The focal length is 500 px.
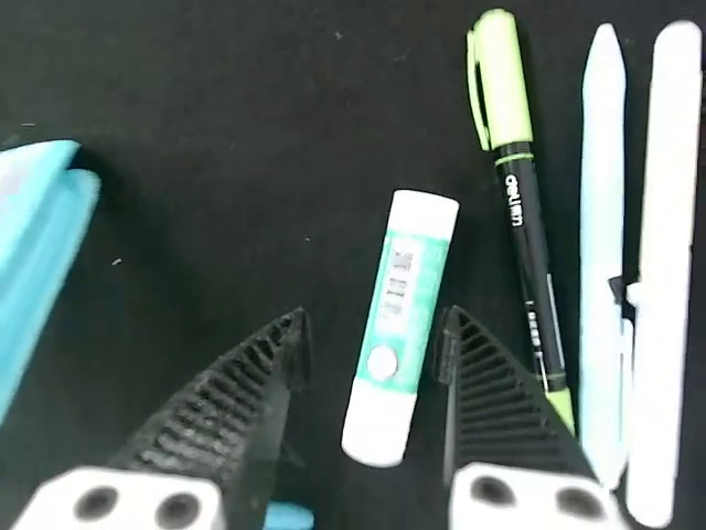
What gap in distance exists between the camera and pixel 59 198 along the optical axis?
0.167 m

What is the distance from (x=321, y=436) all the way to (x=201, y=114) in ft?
0.404

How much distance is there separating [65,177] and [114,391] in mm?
82

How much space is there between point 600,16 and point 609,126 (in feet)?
0.113

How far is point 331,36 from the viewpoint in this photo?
172 millimetres

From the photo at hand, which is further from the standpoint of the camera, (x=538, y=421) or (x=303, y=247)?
(x=303, y=247)

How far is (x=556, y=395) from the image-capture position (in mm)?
148

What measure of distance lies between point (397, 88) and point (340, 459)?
12.7 cm

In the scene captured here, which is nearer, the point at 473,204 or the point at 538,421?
the point at 538,421

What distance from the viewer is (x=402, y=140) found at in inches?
6.54

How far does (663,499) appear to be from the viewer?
144 millimetres

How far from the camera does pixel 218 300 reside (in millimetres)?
183

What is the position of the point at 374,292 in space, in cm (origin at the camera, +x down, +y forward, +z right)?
(1.2, 16.9, 0.9)

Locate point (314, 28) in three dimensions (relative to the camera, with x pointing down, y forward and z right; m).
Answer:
(-0.079, 0.173, -0.011)

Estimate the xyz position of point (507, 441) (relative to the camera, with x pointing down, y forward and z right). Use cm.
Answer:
(3.2, 8.9, 2.9)

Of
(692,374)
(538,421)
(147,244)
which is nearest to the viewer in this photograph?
(538,421)

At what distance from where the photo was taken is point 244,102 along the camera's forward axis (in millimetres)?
180

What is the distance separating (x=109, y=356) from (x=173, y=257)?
47 mm

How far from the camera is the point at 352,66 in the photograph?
0.170 meters

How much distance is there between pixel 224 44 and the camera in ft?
0.595

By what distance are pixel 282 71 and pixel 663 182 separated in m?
0.125

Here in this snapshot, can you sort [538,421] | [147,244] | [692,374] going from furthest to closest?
[147,244], [692,374], [538,421]
